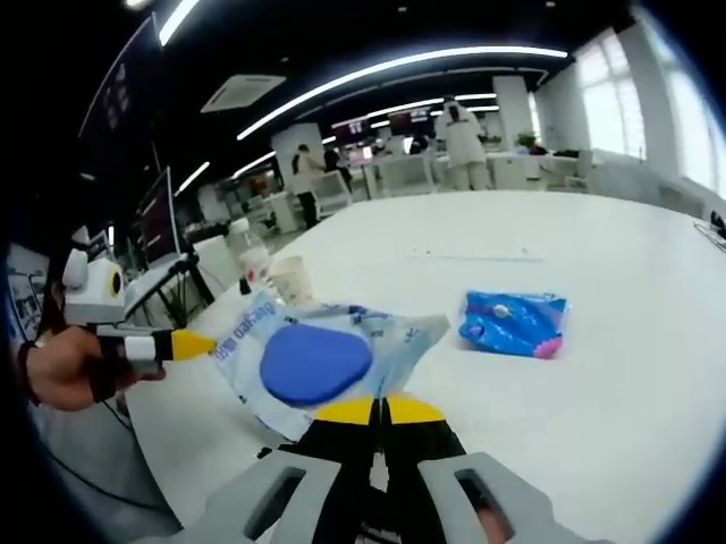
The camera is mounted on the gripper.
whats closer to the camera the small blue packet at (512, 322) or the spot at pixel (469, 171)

The small blue packet at (512, 322) is nearer the lens.

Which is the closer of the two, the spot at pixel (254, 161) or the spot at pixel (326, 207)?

Going with the spot at pixel (326, 207).

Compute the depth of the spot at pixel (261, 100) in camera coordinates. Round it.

3.2 metres.

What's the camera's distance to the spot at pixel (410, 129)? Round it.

I'd estimate 2.8 metres.

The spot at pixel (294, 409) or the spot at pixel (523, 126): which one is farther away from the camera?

The spot at pixel (523, 126), by depth.

